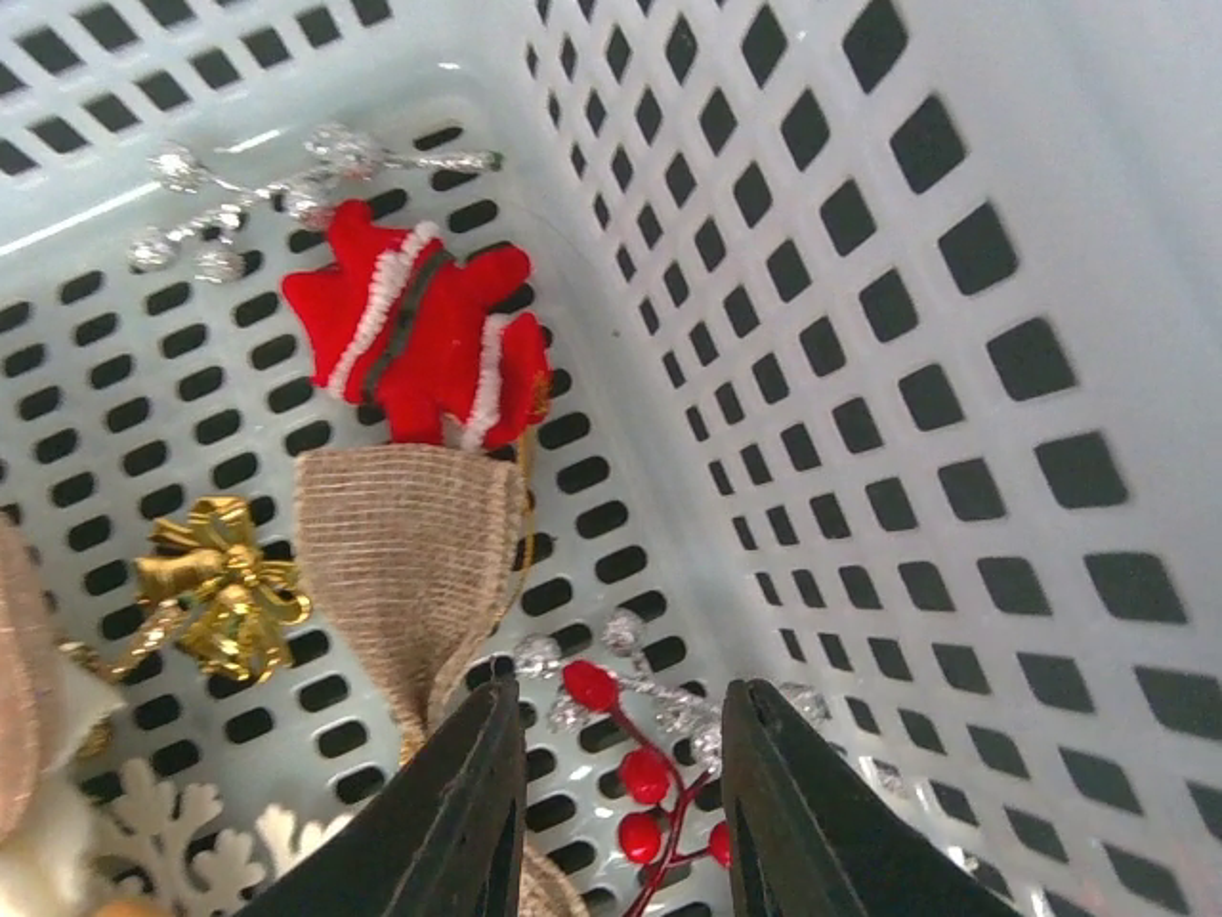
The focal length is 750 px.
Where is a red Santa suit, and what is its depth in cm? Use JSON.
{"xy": [405, 335], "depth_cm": 13.6}
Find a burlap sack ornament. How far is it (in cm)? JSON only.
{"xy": [409, 530], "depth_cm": 13.2}
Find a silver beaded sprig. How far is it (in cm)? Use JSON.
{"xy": [346, 153], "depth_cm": 14.7}
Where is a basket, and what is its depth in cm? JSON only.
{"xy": [875, 287], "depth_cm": 7.8}
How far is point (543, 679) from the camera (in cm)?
14.4
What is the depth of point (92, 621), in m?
0.15
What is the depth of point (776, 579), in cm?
12.5
